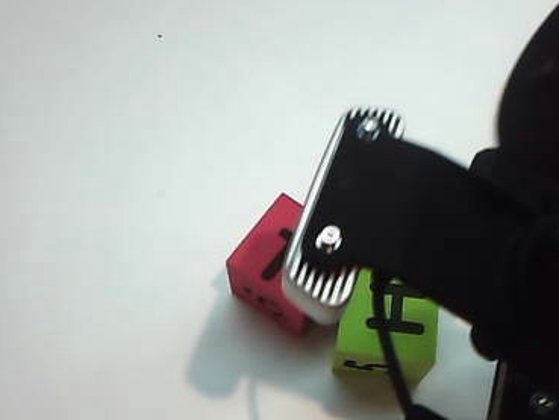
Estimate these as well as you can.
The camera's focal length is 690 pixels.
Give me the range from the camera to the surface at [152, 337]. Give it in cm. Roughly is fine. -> 40 centimeters
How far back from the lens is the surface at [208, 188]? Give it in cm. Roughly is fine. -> 44 centimeters
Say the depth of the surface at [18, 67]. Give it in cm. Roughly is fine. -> 48 centimeters
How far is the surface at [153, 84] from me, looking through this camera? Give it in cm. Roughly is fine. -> 47 centimeters
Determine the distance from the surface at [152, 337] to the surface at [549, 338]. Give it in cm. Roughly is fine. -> 25 centimeters
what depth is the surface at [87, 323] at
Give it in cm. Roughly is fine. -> 40 centimeters
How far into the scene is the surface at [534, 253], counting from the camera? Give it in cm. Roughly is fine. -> 21 centimeters
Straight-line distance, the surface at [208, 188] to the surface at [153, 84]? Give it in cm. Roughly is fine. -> 8 centimeters
